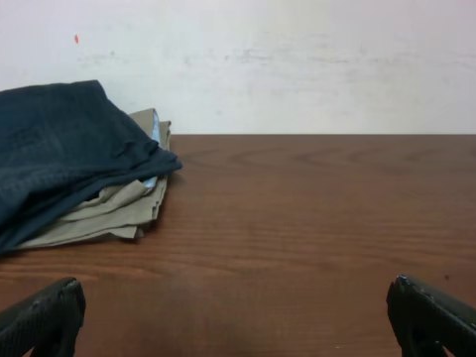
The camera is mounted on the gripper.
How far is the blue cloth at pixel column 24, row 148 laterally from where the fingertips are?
26.8 centimeters left.

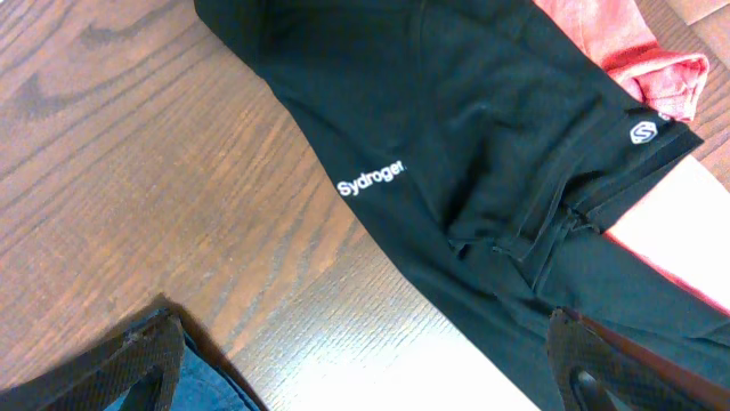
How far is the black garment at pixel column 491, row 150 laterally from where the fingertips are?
10.1 centimeters right.

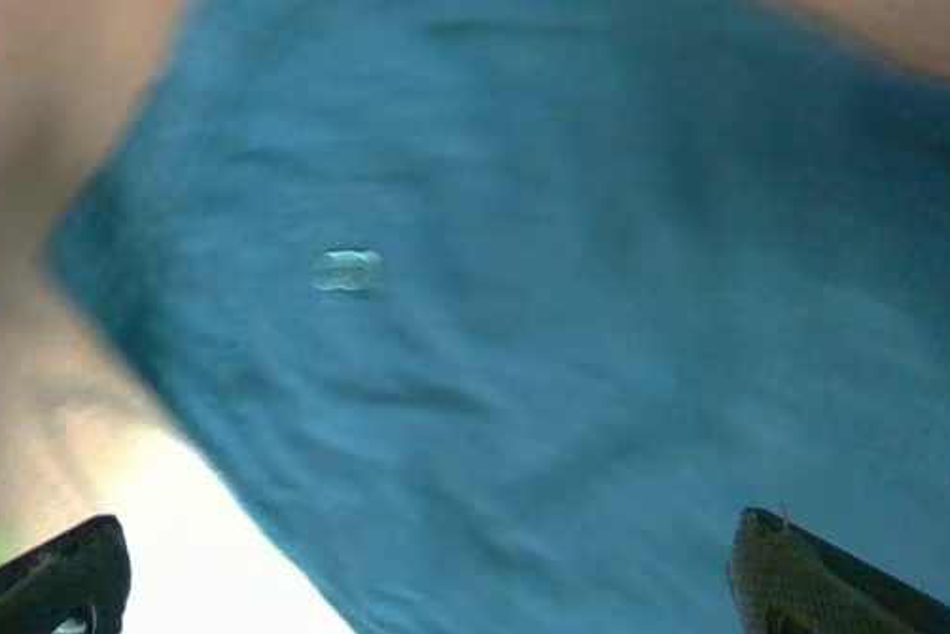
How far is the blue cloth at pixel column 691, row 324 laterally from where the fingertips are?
9.5 centimeters right.

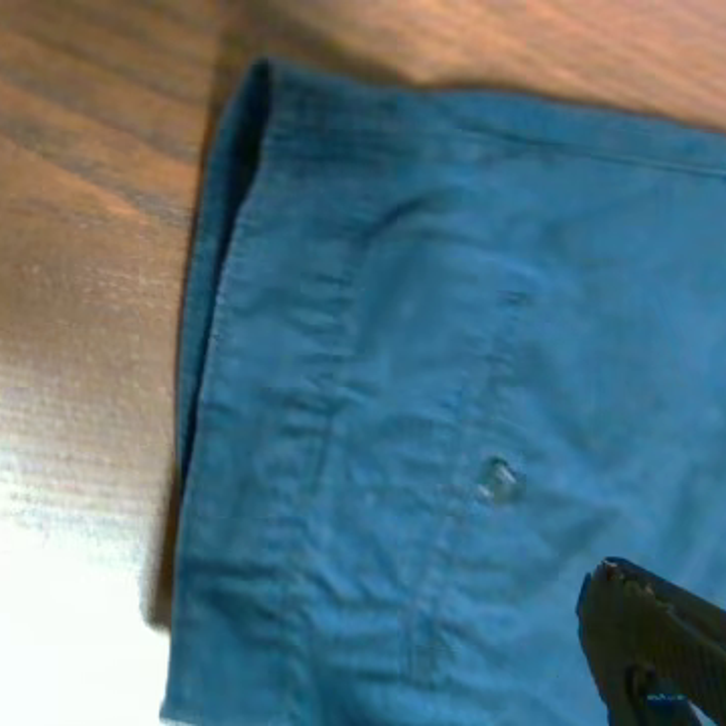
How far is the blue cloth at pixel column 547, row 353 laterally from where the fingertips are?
11.4 centimeters right.

